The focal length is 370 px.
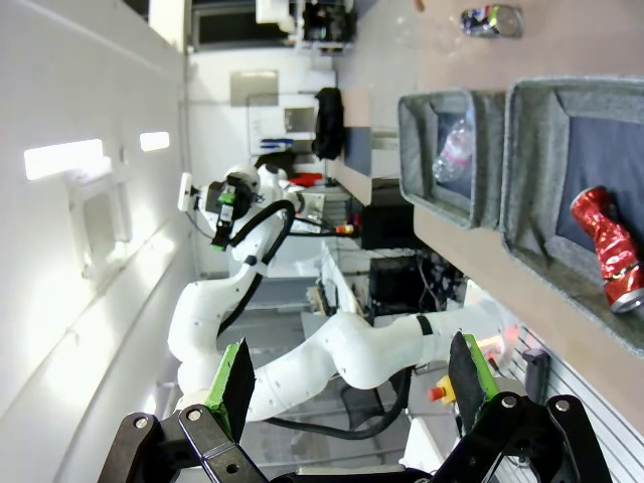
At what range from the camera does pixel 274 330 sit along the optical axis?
15.613ft

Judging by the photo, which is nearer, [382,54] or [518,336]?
[518,336]

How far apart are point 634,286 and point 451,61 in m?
0.561

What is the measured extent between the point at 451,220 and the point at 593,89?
33.3 cm

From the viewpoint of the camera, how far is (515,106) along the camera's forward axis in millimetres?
381

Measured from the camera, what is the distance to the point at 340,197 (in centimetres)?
215.6

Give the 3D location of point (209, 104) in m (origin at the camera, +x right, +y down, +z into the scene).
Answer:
(-1.788, -2.212, 5.152)

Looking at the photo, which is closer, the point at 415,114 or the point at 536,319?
the point at 536,319

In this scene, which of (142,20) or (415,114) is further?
(142,20)

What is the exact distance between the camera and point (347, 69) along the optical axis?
4.350 metres

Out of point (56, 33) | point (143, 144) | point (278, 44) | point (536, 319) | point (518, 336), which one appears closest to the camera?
point (536, 319)

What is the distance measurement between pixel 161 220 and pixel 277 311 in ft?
6.930

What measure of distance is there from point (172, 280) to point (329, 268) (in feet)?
9.059

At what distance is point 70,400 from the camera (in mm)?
1755

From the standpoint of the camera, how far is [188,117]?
516.7 cm

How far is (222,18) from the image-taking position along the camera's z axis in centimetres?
474.4

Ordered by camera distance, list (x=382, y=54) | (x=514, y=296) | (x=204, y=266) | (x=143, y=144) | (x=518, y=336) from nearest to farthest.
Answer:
(x=514, y=296) < (x=518, y=336) < (x=382, y=54) < (x=143, y=144) < (x=204, y=266)

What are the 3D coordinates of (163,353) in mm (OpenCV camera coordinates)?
(-1799, 1167, 3675)

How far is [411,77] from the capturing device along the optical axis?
8.251 ft

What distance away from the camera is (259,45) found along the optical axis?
4938mm

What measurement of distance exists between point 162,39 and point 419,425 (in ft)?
16.273

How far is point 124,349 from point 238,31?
15.436ft

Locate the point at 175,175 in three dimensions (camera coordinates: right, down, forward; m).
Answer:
(-2.066, -0.995, 4.684)
